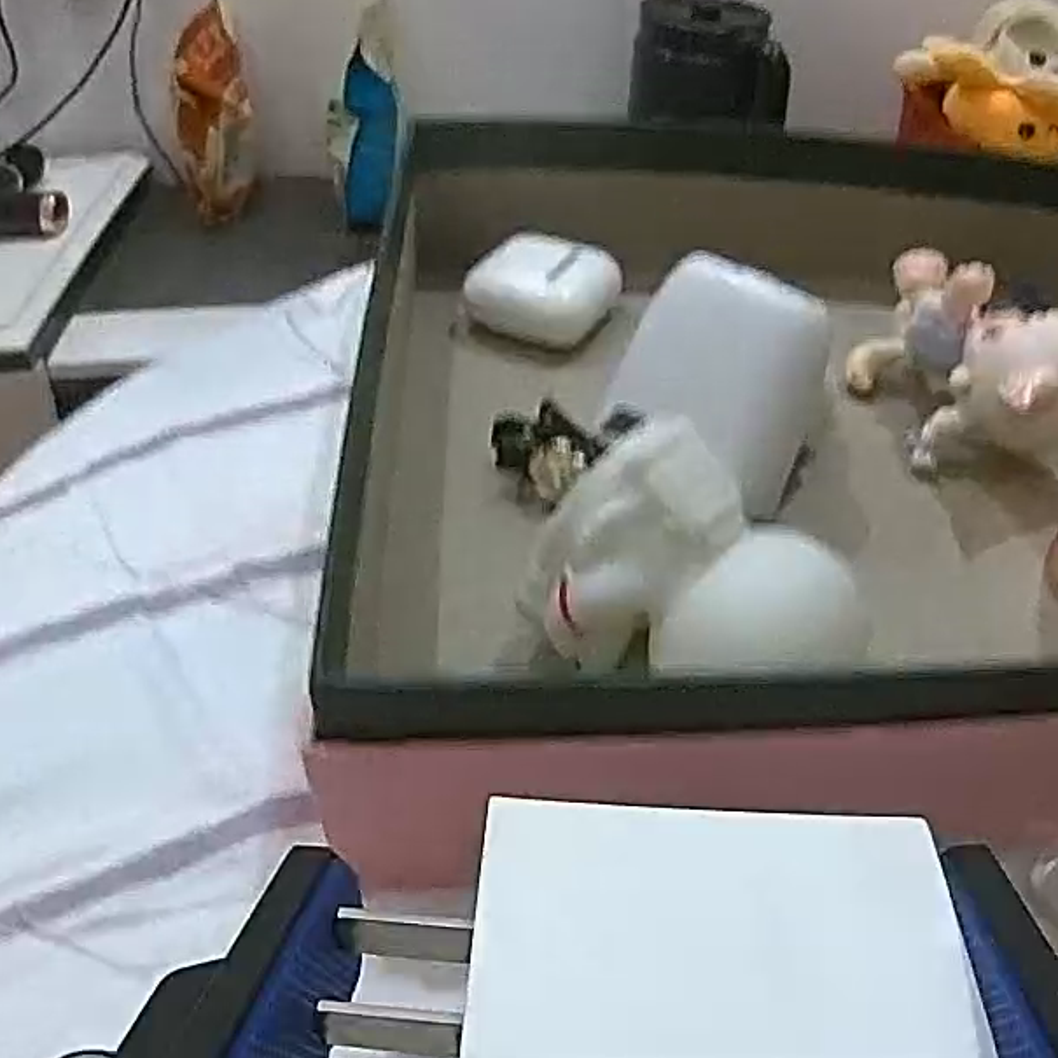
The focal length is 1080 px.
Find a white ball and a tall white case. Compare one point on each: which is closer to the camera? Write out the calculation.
White ball: pixel (759, 597), depth ≈ 20.2 cm
Tall white case: pixel (717, 369), depth ≈ 25.1 cm
Compare the depths: 20.2 < 25.1
Closer: white ball
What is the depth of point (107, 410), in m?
0.295
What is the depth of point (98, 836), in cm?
19.5
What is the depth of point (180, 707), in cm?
22.0
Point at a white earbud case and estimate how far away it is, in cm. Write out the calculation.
Location: (542, 289)
Edges: (466, 273), (612, 309)
Apparent size = √((612 - 466)² + (309 - 273)²) = 150 px
Actual size ≈ 4.6 cm
Depth = focal length · actual size / apparent size = 1080 · 4.6 / 150 = 33.1 cm
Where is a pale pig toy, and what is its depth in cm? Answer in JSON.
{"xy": [995, 369], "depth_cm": 27.0}
